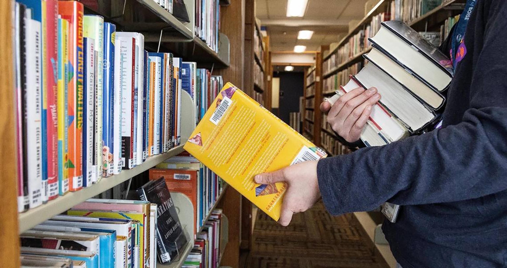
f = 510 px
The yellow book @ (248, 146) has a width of fourteen centimetres.
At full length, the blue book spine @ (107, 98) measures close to twenty-two centimetres.
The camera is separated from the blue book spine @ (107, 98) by seventy-two centimetres.
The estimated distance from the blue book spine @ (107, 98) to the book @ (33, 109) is sixteen centimetres.
